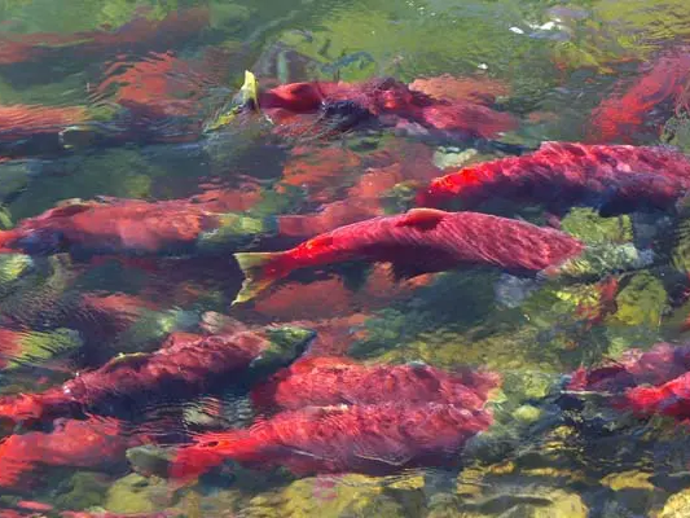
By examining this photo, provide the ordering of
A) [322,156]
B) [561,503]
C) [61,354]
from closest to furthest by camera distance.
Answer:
[561,503], [61,354], [322,156]

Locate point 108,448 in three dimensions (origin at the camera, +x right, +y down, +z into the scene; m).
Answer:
(-0.95, 0.76, 3.67)

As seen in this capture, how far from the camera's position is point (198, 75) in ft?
18.4

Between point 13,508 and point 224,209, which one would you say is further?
point 224,209

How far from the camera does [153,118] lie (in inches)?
209

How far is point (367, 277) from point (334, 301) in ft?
0.61

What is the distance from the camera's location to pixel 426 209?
12.9 feet

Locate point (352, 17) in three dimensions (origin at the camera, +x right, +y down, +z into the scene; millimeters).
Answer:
(52, -1624, 6166)

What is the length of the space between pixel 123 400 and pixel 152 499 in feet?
1.42

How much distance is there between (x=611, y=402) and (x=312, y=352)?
3.99ft

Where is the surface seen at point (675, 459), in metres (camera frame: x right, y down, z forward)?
(1.26, 0.76, 3.52)

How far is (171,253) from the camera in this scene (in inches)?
168

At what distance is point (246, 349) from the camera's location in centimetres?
372

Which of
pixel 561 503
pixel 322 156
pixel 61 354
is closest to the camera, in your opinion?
pixel 561 503

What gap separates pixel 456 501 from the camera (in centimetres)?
344

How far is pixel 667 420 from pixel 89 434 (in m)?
2.28

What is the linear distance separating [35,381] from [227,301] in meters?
0.92

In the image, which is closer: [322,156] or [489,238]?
[489,238]

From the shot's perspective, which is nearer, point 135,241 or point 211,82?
point 135,241

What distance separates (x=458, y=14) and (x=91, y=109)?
2457 mm

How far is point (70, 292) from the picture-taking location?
14.4 feet

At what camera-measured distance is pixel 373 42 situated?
5.89 m

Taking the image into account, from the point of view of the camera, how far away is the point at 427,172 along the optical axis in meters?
4.75
